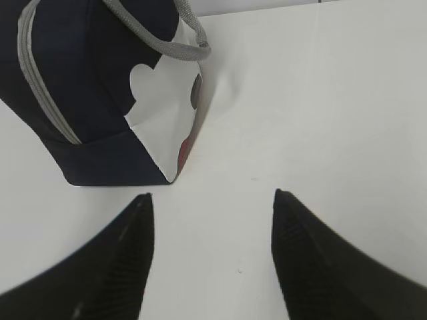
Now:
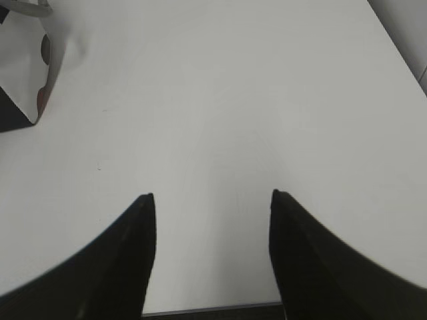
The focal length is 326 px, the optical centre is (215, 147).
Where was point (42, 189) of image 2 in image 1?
[168, 280]
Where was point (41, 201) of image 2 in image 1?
[164, 297]
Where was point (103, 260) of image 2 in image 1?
on the gripper
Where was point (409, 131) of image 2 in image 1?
out of view
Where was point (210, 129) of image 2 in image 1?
[413, 245]
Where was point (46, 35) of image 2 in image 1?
[198, 75]
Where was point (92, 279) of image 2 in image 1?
on the gripper
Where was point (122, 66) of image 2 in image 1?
[280, 117]
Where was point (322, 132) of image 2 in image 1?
out of view
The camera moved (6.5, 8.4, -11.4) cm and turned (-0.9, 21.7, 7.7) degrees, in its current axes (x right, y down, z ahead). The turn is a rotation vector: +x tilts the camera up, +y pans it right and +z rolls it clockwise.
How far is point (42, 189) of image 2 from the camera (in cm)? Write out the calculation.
Same point in image 1: (168, 280)
Lens distortion: small
With the camera's turn undone = (168, 280) rotated by (0.9, -21.7, -7.7) degrees = (51, 305)
Parallax in y = 305 - 189 = 116 px
Pixels from centre = 305 - 147 = 158 px
Depth = (focal length * move down - pixels from centre * move ahead) / parallax = (326 * 8.4 - 158 * (-11.4)) / 116 = (2738.4 - (-1801.2)) / 116 = 4539.6 / 116 = 39.1 cm
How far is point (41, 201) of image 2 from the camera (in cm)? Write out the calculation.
Same point in image 1: (164, 297)
Lens distortion: small
With the camera's turn undone = (164, 297) rotated by (0.9, -21.7, -7.7) degrees = (48, 325)
Parallax in y = 325 - 201 = 124 px
Pixels from centre = 325 - 147 = 178 px
Depth = (focal length * move down - pixels from centre * move ahead) / parallax = (326 * 8.4 - 178 * (-11.4)) / 124 = (2738.4 - (-2029.2)) / 124 = 4767.6 / 124 = 38.4 cm
